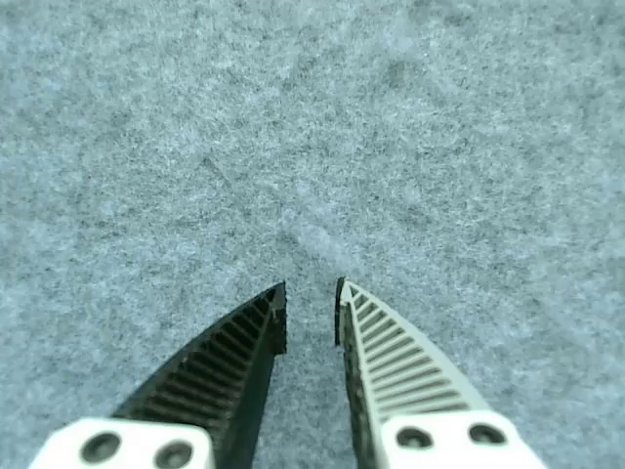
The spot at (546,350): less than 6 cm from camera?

no

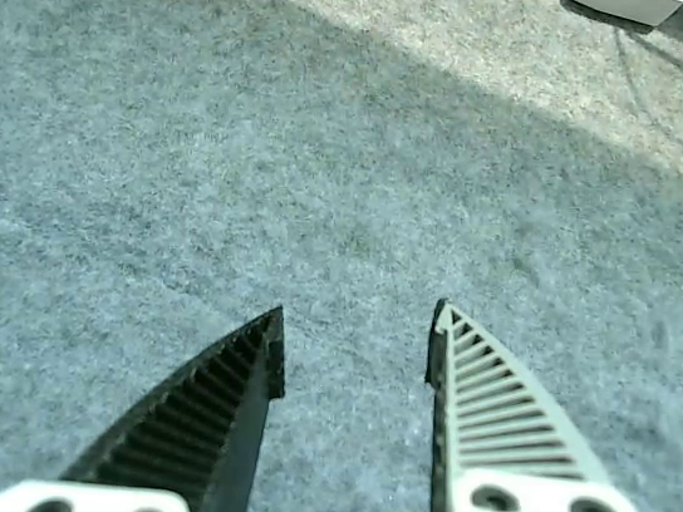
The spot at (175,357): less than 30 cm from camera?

yes

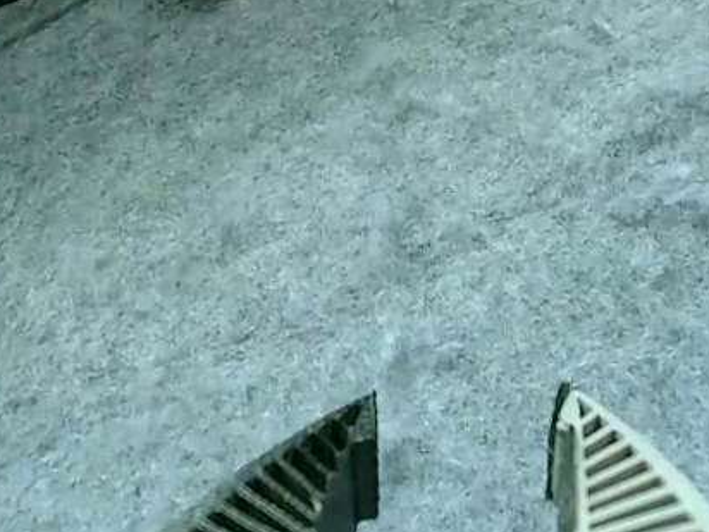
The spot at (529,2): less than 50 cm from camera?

yes

